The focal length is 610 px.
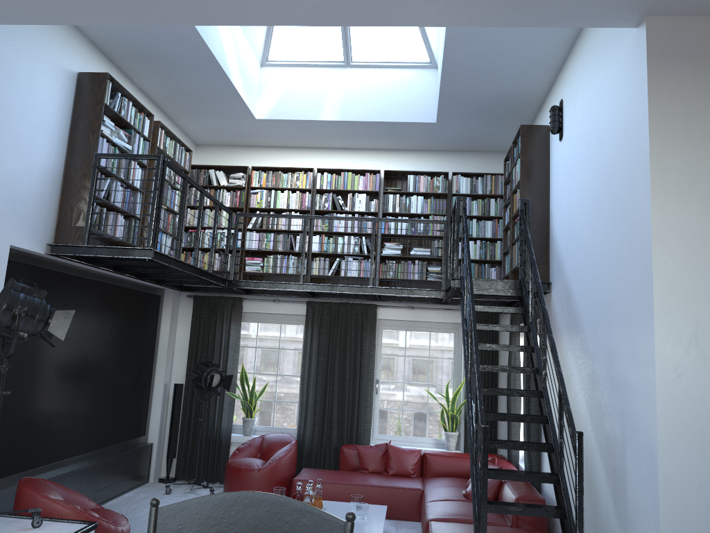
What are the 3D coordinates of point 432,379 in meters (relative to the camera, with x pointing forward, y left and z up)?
(8.03, -1.01, -1.79)

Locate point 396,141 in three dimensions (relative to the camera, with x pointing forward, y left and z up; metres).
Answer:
(8.14, -0.56, 1.33)

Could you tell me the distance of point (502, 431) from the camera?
25.2 feet

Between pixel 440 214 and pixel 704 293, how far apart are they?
472 centimetres

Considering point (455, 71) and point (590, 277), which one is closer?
point (590, 277)

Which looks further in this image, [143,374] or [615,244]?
[143,374]

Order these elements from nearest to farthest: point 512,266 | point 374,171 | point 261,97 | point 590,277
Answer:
point 590,277 → point 512,266 → point 261,97 → point 374,171

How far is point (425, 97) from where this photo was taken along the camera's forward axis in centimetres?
748

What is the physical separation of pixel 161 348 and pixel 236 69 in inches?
147

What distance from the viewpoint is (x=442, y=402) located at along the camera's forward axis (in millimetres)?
7962

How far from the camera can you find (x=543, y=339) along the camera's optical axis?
480cm

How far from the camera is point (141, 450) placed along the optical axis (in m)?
7.47

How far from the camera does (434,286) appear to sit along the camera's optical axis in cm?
809

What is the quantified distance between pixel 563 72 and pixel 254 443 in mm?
5490

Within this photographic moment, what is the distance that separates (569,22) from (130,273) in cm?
512

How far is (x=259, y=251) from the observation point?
8.18 meters

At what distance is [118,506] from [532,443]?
14.9 ft

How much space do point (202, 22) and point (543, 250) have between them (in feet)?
12.5

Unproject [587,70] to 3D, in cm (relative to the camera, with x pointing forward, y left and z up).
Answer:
(493, -187, 137)

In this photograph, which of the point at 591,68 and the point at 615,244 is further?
the point at 591,68

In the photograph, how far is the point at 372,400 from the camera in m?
7.87

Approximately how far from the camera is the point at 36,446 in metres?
5.47

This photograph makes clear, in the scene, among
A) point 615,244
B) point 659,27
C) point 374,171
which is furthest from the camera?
point 374,171
